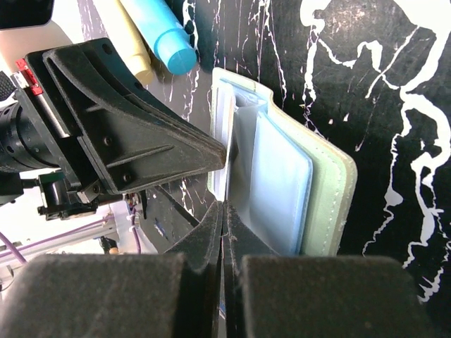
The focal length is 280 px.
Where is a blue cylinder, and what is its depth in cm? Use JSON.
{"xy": [163, 33], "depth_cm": 20.9}
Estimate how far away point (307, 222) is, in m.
0.13
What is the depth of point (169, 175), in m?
0.19
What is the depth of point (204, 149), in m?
0.18
